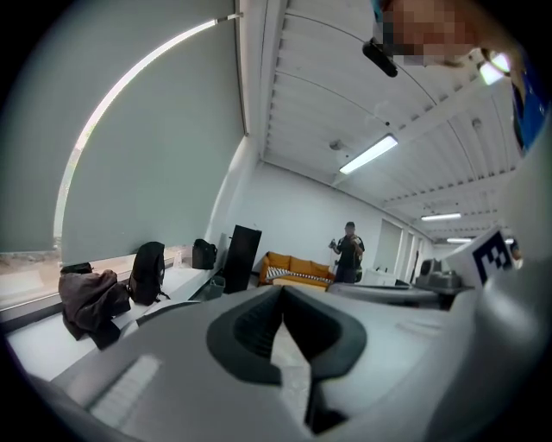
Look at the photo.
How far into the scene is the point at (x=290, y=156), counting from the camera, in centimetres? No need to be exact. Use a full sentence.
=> Looking through the camera, the point at (x=290, y=156) is about 288 centimetres away.
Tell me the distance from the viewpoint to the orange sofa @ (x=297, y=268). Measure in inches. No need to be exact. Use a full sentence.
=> Along the camera's viewing axis, the orange sofa @ (x=297, y=268) is 107 inches out.
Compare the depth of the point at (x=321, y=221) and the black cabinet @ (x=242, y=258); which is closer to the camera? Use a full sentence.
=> Comparing the point at (x=321, y=221) and the black cabinet @ (x=242, y=258), the smaller distance from the camera belongs to the black cabinet @ (x=242, y=258).
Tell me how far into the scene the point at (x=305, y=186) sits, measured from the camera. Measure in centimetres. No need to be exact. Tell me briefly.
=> The depth of the point at (x=305, y=186) is 318 centimetres.
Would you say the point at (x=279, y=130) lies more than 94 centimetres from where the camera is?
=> Yes
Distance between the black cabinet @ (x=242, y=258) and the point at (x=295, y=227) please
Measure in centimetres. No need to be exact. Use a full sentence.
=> Measured point to point, the black cabinet @ (x=242, y=258) and the point at (x=295, y=227) are 159 centimetres apart.
